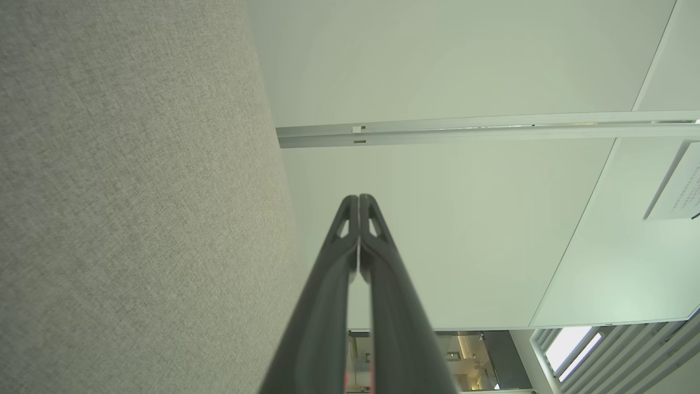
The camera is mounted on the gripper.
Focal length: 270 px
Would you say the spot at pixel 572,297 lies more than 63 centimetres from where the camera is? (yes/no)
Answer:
Yes
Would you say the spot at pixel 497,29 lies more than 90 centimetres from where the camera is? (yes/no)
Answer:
No
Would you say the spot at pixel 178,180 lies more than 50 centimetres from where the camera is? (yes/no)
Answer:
No
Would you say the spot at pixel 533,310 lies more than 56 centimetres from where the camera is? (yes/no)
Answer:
Yes
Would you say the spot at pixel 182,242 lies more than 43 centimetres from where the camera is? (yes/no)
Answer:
No
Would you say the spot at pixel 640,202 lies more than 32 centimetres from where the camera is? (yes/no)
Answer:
Yes
